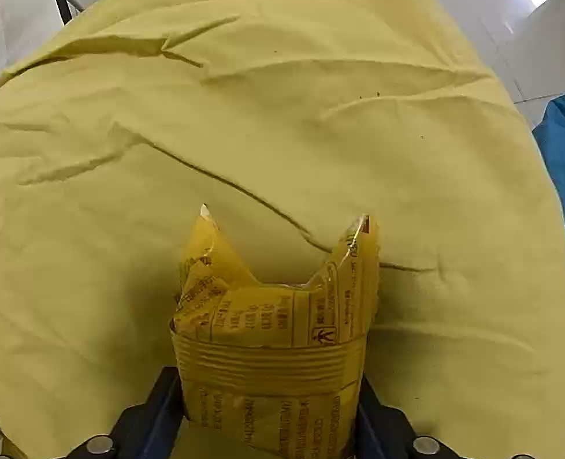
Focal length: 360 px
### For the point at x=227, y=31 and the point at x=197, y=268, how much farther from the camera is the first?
2.9 centimeters

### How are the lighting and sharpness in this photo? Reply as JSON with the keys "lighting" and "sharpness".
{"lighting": "somewhat dim, darker near the bottom", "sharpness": "slightly soft, but the main shapes are clear"}

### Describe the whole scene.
A shiny yellow plastic packet with dark printed text is held between two dark gripper fingers at the bottom of the view. Behind it is a wrinkled yellow cloth that fills most of the picture. Pale floor tiles and a bit of blue material show near the upper right.

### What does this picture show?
It shows a yellow printed packet between the dark fingers of a gripper, over a creased yellow cloth.

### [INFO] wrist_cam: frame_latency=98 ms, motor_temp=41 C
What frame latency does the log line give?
98 ms

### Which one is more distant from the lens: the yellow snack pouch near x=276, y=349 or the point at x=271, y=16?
the point at x=271, y=16

